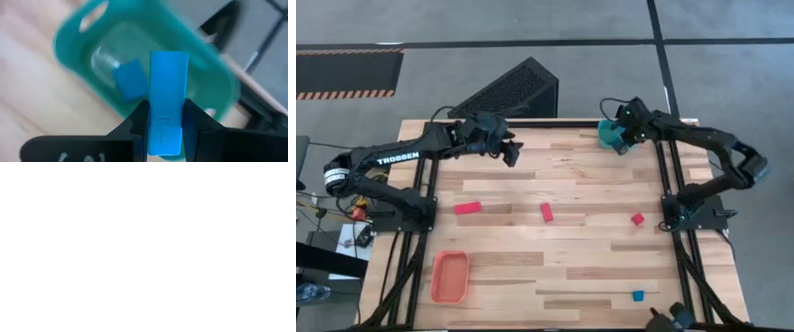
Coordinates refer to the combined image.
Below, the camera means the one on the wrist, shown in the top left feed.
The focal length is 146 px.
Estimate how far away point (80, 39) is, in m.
0.142
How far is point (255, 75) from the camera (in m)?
1.251
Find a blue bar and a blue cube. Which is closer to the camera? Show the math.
Blue bar: at (169, 81), depth ≈ 9.3 cm
Blue cube: at (131, 80), depth ≈ 15.8 cm
Compare the depths: 9.3 < 15.8
Closer to the camera: blue bar
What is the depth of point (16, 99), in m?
0.160
